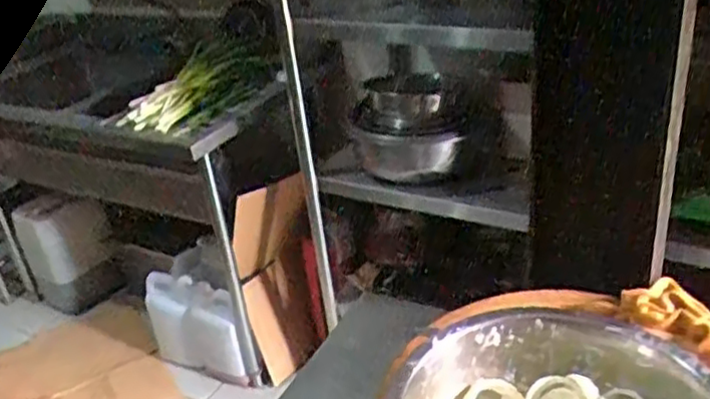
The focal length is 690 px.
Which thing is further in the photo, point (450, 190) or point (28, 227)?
point (28, 227)

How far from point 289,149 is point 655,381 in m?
1.110

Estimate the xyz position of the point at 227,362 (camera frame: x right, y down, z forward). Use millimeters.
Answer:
(-371, 473, 2010)

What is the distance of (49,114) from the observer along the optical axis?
1.888 m

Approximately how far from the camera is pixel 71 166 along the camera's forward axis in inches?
78.05

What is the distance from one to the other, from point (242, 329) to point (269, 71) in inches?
29.97

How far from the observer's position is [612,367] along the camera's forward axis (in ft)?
2.159

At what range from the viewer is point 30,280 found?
92.11 inches

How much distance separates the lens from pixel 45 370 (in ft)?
7.228

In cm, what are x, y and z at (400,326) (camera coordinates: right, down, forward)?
(5.5, 15.4, 84.1)

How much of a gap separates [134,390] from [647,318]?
64.93 inches

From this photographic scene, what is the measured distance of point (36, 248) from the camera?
88.16 inches

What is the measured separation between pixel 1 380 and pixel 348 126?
4.769ft

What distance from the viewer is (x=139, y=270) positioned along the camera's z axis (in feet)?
6.845

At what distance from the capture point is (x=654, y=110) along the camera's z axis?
1.982ft

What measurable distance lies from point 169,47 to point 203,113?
19.2 centimetres

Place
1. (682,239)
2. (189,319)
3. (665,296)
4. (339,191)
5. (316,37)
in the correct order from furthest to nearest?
(189,319) → (339,191) → (316,37) → (682,239) → (665,296)

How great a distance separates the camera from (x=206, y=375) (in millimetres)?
2053

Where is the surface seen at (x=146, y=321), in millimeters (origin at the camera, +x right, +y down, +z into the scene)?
(-674, 394, 2241)

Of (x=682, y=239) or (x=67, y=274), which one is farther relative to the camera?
(x=67, y=274)

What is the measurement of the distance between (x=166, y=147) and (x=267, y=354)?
0.687 m

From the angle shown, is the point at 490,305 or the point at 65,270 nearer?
the point at 490,305

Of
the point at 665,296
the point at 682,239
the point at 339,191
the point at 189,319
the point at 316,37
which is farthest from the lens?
the point at 189,319
